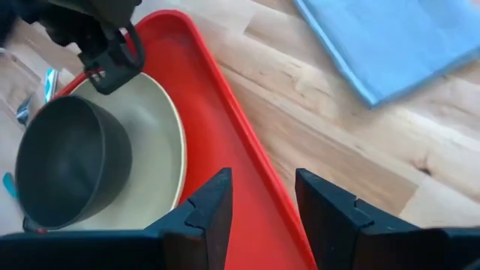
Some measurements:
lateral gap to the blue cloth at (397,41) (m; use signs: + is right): +0.133
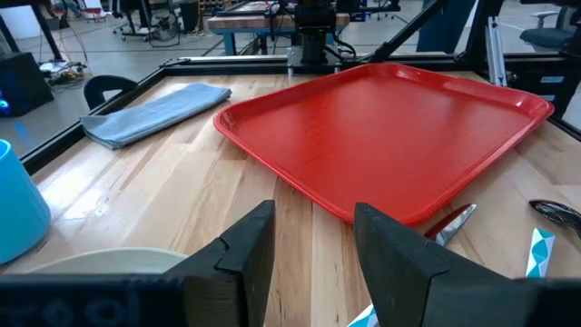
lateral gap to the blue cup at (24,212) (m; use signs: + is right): -0.262
